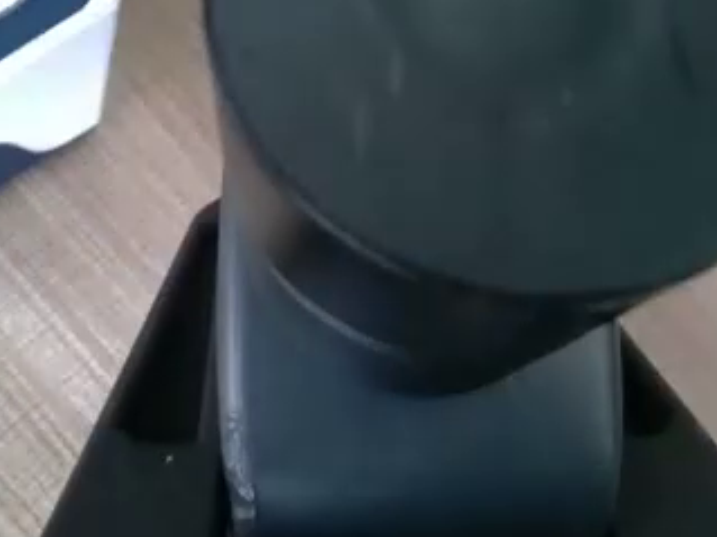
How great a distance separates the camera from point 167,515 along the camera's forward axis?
7.4 centimetres

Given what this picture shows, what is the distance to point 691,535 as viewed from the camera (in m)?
0.079

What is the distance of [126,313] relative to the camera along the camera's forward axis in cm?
18.2

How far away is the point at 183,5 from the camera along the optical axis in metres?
0.216

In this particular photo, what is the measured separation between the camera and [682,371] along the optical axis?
0.853 feet

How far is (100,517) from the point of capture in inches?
2.90

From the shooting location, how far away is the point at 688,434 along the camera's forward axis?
8.9 cm

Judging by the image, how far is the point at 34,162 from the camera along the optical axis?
0.184 m

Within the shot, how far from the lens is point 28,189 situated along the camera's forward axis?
181 millimetres
